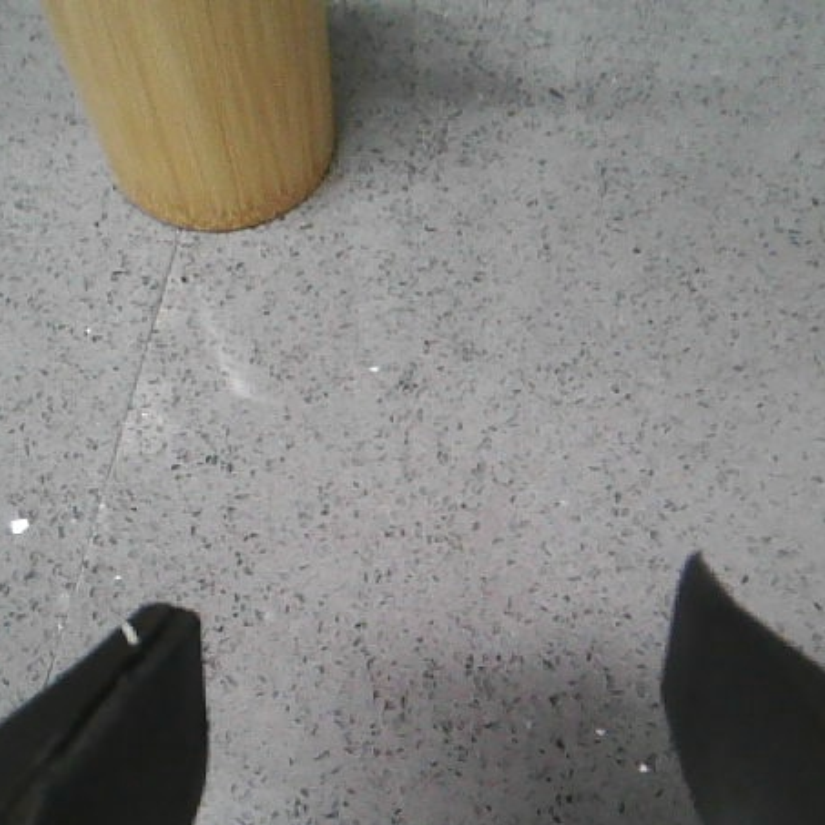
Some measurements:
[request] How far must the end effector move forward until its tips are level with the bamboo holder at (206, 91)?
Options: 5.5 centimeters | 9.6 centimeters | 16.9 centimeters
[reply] 16.9 centimeters
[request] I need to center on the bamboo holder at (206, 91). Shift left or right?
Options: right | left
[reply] left
